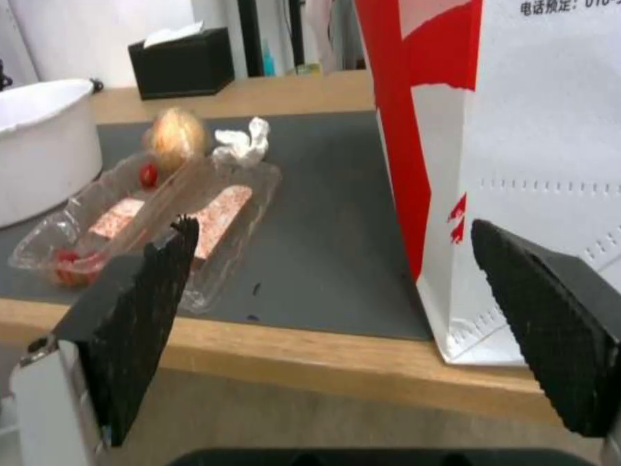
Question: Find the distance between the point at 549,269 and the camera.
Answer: roughly 8.9 centimetres

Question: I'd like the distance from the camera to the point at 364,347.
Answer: roughly 24.9 centimetres

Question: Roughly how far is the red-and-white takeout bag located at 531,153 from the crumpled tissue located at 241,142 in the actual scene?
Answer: roughly 36.6 centimetres

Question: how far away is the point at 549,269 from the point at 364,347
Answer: roughly 17.1 centimetres

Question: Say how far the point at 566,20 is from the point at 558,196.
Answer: roughly 6.5 centimetres

